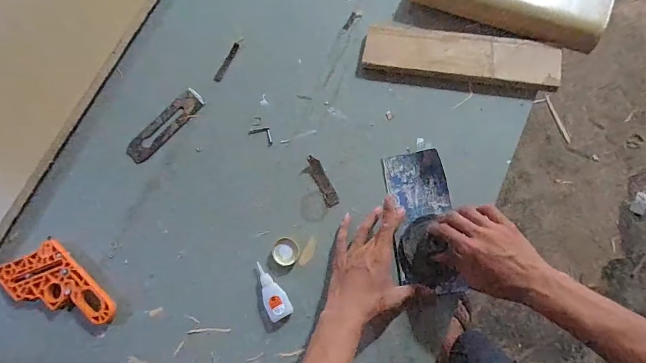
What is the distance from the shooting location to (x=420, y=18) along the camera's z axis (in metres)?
0.643

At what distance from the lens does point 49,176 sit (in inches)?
23.05

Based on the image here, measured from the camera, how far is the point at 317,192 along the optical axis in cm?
56.5

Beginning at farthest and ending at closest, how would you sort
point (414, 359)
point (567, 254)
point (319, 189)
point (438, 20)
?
point (567, 254)
point (438, 20)
point (319, 189)
point (414, 359)

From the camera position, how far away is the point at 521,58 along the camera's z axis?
57.8 centimetres

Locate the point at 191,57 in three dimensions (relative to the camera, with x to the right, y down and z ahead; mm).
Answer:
(-226, -214, 638)

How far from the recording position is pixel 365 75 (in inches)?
24.15

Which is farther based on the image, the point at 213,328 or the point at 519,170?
the point at 519,170

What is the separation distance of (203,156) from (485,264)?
433mm

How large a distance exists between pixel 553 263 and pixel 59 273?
147.5 centimetres

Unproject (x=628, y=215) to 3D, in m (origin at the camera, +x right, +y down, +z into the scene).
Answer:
(1.130, 0.126, 1.374)

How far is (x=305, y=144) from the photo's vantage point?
23.07 inches

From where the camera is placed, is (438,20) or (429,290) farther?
(438,20)

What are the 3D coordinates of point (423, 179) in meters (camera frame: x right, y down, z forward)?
(0.150, -0.004, 0.556)

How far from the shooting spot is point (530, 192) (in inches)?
55.16

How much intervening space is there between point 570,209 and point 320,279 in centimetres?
127.4

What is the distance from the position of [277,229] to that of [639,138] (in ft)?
5.169

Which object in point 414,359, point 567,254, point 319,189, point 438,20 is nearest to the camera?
point 414,359

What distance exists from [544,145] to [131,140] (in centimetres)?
144.7

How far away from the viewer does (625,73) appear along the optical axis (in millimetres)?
1501

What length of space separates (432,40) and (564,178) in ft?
3.728

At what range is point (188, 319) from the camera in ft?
1.732

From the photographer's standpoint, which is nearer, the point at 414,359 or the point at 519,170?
the point at 414,359
